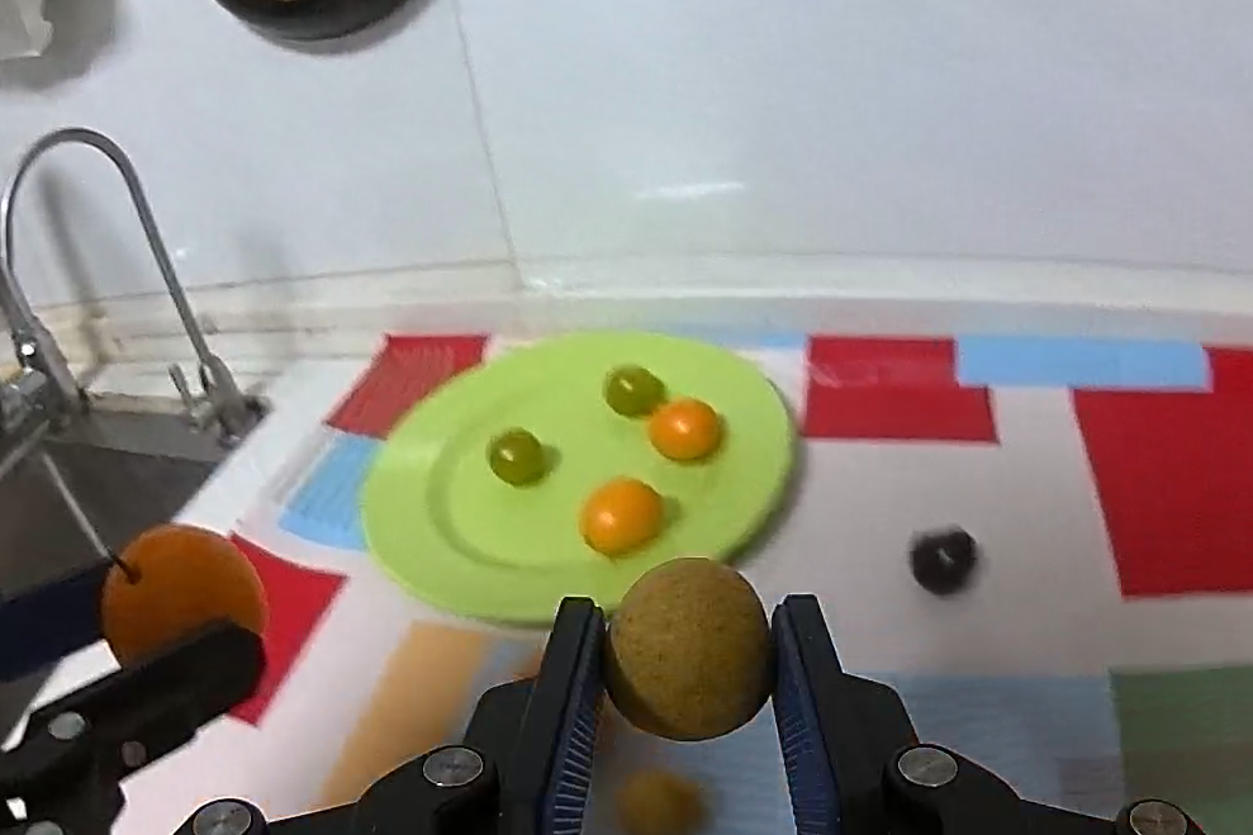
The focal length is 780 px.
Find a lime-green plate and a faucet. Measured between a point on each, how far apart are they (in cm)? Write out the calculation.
Lime-green plate: pixel (482, 546), depth ≈ 36.2 cm
Faucet: pixel (221, 403), depth ≈ 49.5 cm
Offset in the image plane ≈ 24.9 cm
Depth offset = 49.5 - 36.2 = 13.3 cm
Total distance = sqrt(offset in the image plane^2 + depth offset^2) = sqrt(24.9^2 + 13.3^2) = 28.2 cm
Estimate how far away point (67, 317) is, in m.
0.642
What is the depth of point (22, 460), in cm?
54.7
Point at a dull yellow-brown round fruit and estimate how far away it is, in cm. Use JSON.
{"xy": [686, 649], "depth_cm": 11.0}
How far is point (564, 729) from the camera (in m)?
0.088
